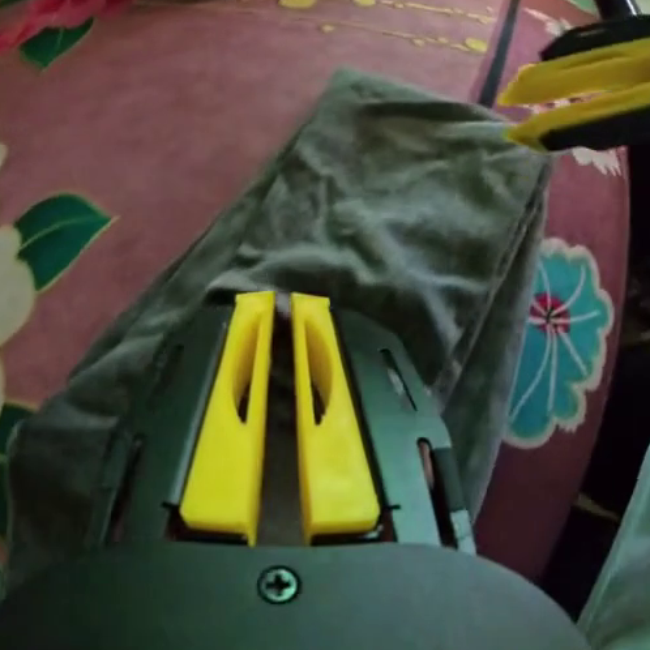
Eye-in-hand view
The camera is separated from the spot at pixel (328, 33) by 52 centimetres.
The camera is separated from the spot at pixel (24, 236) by 38 centimetres.
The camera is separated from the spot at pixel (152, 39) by 51 centimetres.
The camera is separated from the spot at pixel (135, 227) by 39 centimetres.
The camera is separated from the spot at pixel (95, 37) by 53 centimetres.
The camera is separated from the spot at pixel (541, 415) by 37 centimetres.
